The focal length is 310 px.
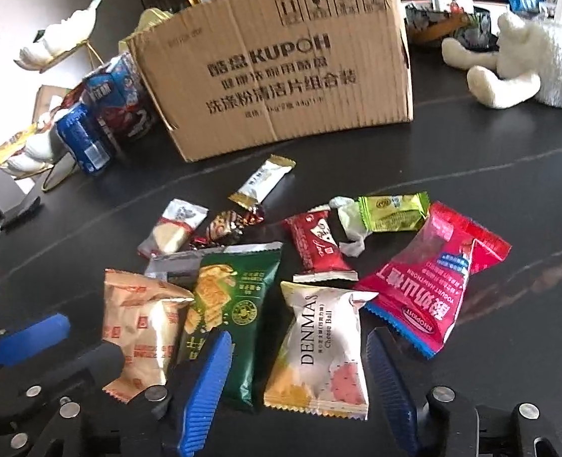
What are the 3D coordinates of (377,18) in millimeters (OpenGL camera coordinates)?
(70, 161, -188)

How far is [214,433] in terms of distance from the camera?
0.133 m

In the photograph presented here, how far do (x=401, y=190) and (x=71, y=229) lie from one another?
37.6 centimetres

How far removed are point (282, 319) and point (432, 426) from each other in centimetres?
11.4

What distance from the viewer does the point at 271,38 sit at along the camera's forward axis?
21.1 centimetres

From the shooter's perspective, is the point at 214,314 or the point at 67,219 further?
the point at 67,219

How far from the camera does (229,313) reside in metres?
0.160

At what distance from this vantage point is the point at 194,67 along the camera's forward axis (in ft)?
0.763

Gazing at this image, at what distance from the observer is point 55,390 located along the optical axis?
8.2cm

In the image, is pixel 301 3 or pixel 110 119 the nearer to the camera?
pixel 301 3

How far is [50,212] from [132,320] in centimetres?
39.4

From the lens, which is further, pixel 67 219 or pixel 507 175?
pixel 67 219

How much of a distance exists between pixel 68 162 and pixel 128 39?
0.456 m

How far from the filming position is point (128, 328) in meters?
0.149

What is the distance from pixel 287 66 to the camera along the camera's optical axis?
230 mm

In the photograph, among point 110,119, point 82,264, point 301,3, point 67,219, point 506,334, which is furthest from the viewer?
point 110,119

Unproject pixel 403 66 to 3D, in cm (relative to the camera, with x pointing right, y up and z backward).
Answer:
(9.9, 13.7, -21.7)

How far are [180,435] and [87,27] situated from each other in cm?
69.3

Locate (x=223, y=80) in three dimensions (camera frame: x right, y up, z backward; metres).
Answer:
(-0.051, 0.128, -0.243)

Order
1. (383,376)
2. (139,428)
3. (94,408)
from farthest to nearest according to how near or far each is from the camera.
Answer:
(94,408), (383,376), (139,428)

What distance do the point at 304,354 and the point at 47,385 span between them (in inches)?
4.48

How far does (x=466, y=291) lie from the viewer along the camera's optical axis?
0.144 m

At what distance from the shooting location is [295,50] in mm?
218
